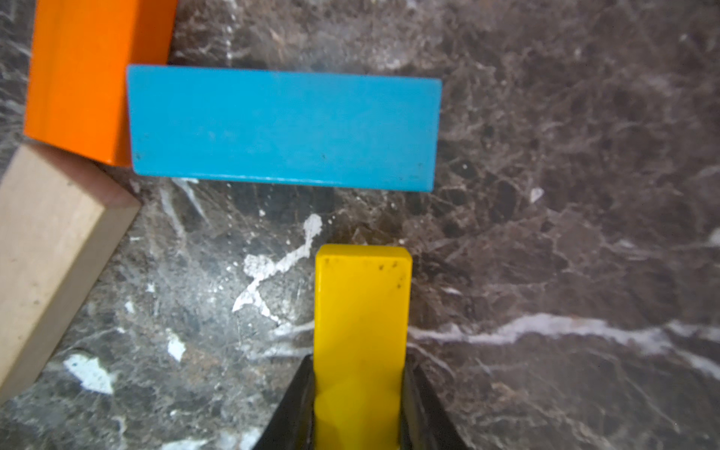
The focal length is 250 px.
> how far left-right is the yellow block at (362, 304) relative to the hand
Probably 0.1 centimetres right.
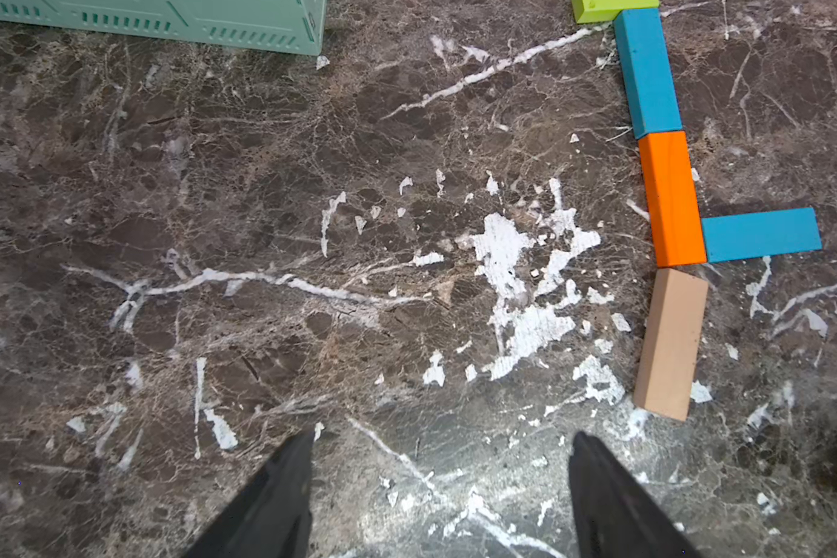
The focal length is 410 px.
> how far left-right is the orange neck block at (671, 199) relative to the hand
Probably 16.2 centimetres right.
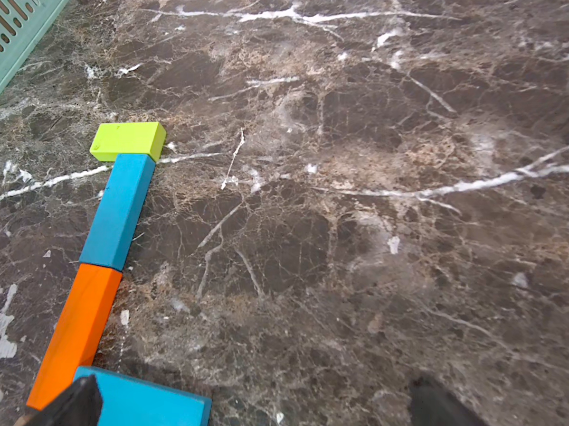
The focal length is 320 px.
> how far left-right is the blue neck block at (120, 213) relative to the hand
Probably 10.3 centimetres left.
